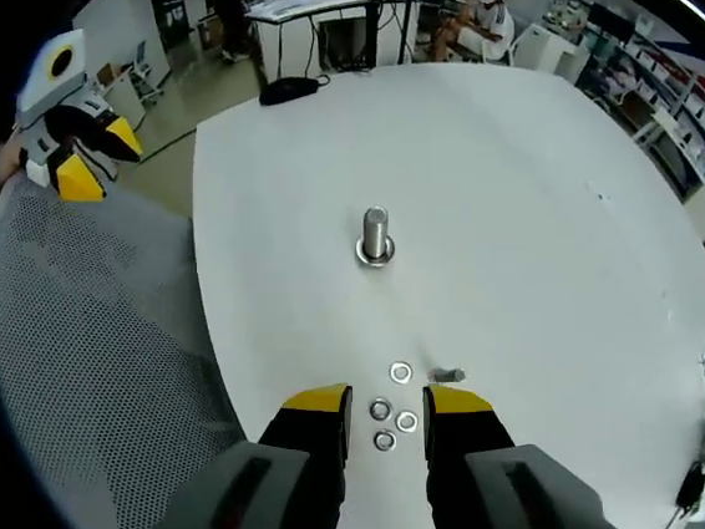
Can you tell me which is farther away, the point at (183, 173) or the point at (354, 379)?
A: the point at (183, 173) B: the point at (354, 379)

A

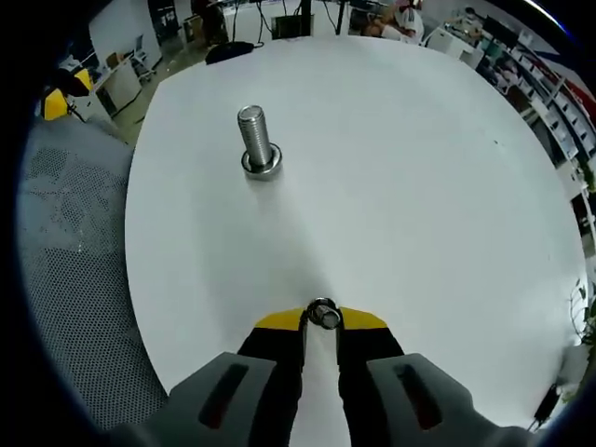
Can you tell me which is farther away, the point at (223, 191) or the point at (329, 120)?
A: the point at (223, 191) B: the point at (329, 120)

B

